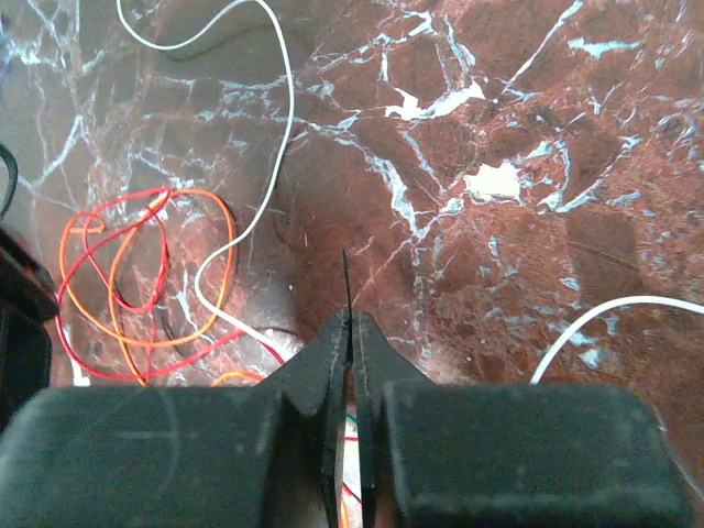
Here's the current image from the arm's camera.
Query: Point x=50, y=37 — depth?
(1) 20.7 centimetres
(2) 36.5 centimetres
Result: (2)
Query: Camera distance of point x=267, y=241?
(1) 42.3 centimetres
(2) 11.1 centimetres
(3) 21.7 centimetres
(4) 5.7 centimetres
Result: (3)
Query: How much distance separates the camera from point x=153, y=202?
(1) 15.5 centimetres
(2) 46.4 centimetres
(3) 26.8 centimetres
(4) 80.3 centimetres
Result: (3)
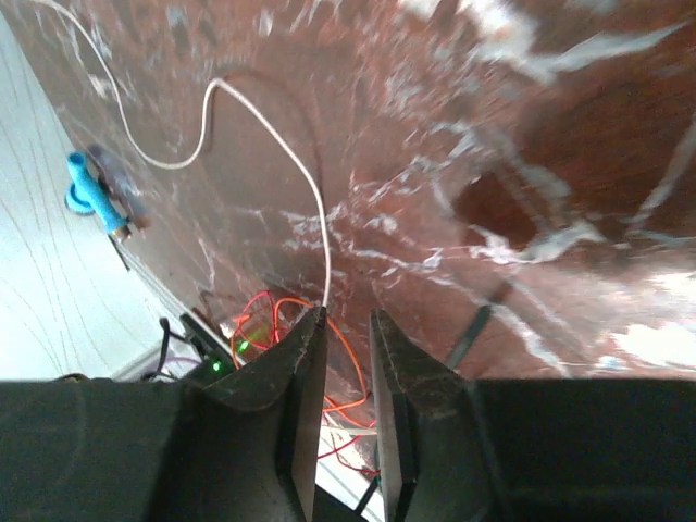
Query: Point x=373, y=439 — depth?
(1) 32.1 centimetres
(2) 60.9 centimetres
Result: (1)
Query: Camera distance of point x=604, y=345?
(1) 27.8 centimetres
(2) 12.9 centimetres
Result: (2)
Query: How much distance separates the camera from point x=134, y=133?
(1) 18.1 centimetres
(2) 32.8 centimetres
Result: (2)
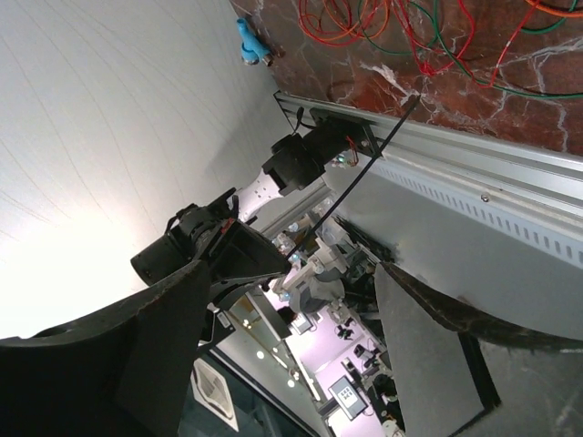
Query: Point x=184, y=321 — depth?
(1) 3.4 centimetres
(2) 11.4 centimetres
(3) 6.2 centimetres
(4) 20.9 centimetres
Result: (2)
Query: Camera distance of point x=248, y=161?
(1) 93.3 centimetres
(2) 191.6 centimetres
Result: (1)
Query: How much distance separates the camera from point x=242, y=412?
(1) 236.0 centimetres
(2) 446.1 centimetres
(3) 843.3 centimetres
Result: (2)
